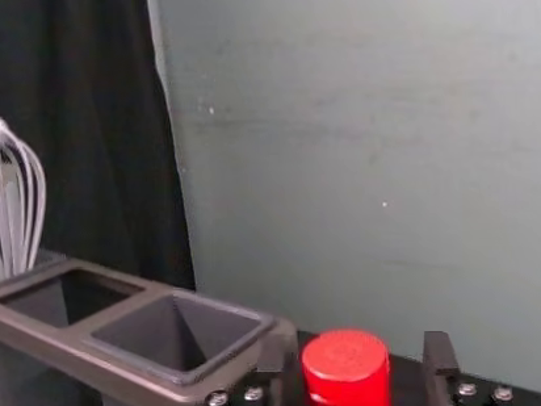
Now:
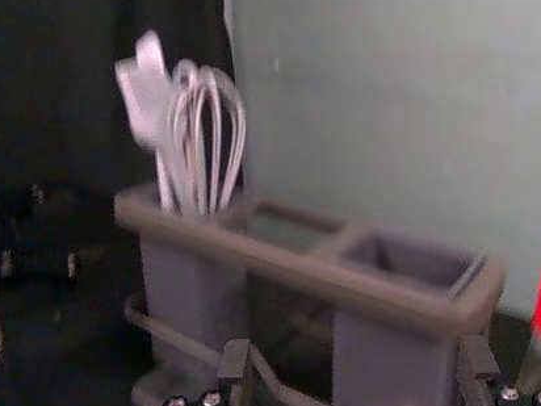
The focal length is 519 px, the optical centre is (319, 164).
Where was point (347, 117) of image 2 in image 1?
[283, 160]
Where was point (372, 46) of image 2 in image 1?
[300, 85]
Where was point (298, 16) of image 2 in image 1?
[228, 60]
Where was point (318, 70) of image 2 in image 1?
[251, 113]
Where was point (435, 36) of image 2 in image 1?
[360, 70]
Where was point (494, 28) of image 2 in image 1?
[416, 58]
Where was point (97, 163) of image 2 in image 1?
hidden
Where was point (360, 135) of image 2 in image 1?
[298, 178]
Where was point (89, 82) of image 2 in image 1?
hidden
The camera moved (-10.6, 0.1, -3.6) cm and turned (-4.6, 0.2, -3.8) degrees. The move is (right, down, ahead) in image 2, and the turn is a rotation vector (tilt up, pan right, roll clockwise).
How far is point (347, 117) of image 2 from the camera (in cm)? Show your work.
In image 1: (283, 160)
Lens distortion: small
Without the rotation = (283, 160) rotated by (4.6, -0.2, 3.8) degrees = (283, 116)
Disparity in x = 283 − 347 = -64 px
Pixels from centre = 283 − 319 = -36 px
Depth = (focal length × move right − pixels from centre × move ahead) / disparity = (519 × (-10.6) − (-36) × (-3.6)) / (-64) = (-5501.4 − 129.6) / (-64) = -5631 / (-64) = 88.0 cm
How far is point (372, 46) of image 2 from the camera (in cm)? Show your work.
In image 1: (300, 85)
Lens distortion: small
Without the rotation = (300, 85) rotated by (4.6, -0.2, 3.8) degrees = (305, 41)
Disparity in x = 305 − 372 = -67 px
Pixels from centre = 305 − 319 = -14 px
Depth = (focal length × move right − pixels from centre × move ahead) / disparity = (519 × (-10.6) − (-14) × (-3.6)) / (-67) = (-5501.4 − 50.4) / (-67) = -5551.8 / (-67) = 82.9 cm
